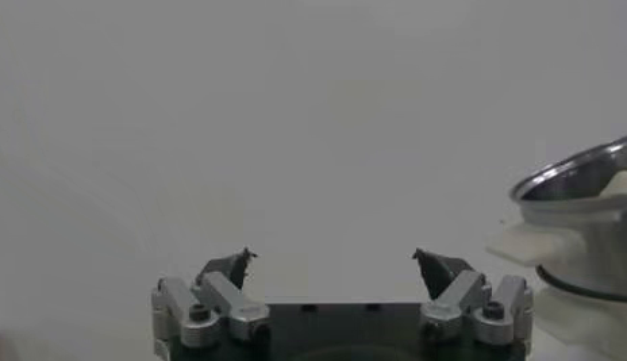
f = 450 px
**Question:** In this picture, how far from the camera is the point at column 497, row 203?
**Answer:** 62.7 cm.

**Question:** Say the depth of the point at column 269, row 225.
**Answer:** It's about 57.1 cm away.

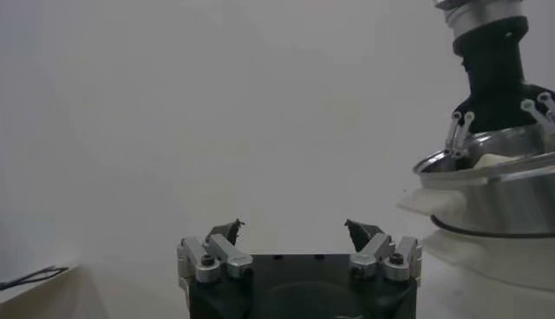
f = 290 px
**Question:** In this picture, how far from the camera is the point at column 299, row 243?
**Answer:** 58.2 cm.

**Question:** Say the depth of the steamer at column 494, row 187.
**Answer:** It's about 27.3 cm away.

